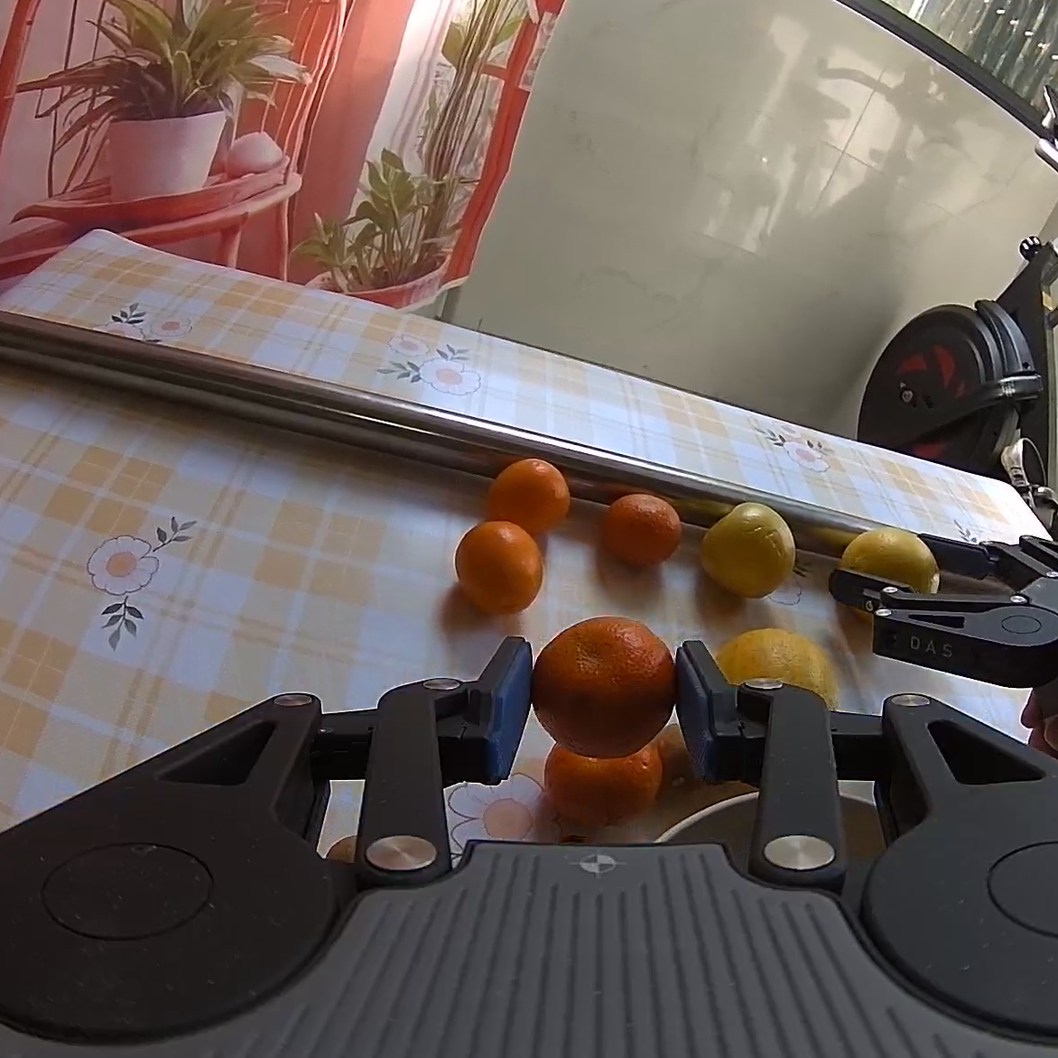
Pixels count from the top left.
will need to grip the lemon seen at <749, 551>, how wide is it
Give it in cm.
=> 4.4 centimeters
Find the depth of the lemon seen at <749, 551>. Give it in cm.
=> 31.9 centimeters
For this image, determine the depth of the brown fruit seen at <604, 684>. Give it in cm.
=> 13.5 centimeters
